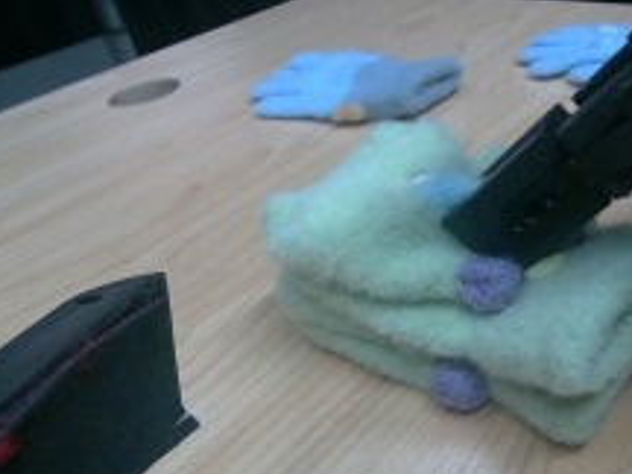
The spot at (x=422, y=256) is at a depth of 16 centimeters.
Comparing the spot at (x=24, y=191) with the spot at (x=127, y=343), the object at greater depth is the spot at (x=24, y=191).
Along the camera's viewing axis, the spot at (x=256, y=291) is 23 centimeters out.
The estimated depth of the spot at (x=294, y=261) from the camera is 17 centimeters.
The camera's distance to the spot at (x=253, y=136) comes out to 36 centimeters.
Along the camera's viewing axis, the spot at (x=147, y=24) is 171 centimeters out.
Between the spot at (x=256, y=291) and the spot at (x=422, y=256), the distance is 9 centimeters.
